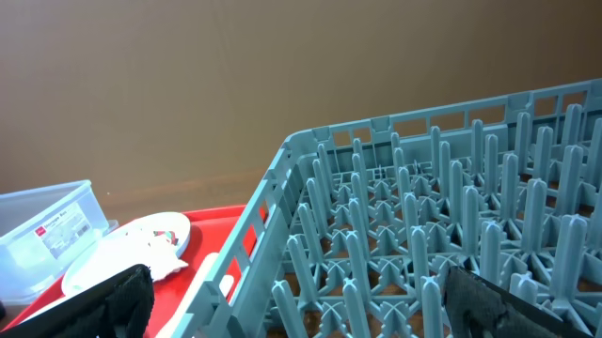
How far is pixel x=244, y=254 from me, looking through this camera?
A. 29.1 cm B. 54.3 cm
A
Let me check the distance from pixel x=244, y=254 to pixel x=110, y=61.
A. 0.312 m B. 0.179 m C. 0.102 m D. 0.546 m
D
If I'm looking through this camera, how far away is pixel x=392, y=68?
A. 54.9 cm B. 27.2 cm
A
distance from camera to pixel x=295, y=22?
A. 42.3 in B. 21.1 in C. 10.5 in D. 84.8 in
B
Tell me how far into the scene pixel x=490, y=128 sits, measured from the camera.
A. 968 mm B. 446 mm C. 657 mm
B
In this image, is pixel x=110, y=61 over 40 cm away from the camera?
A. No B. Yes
B
